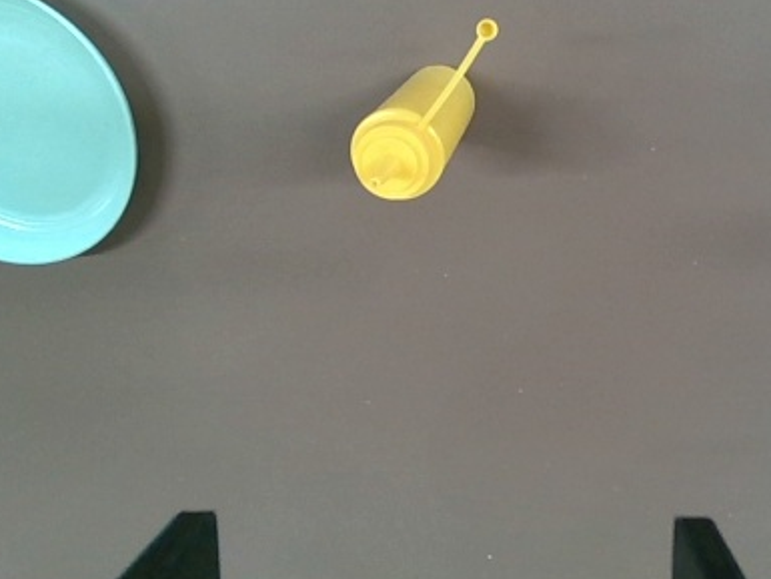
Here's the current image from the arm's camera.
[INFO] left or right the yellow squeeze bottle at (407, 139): Left
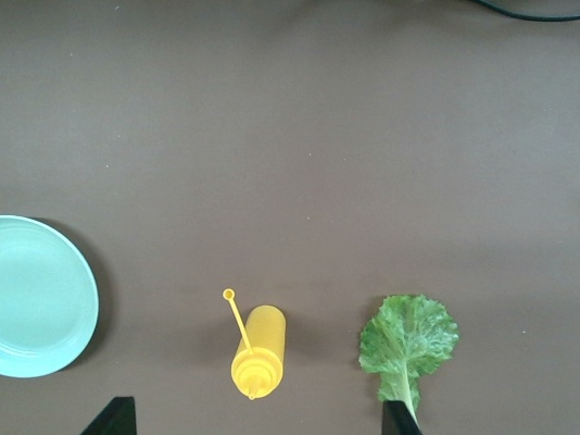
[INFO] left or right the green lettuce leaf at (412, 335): Right
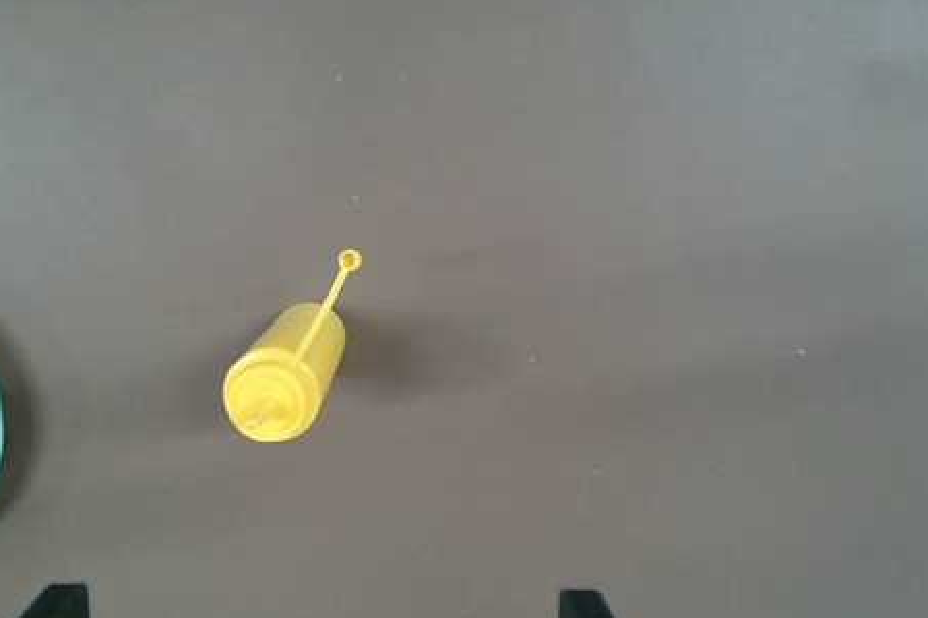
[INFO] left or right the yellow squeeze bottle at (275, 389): Left
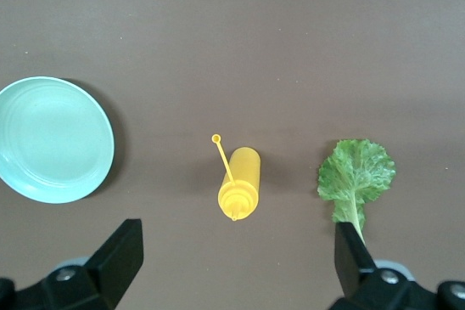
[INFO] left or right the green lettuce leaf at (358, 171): Right
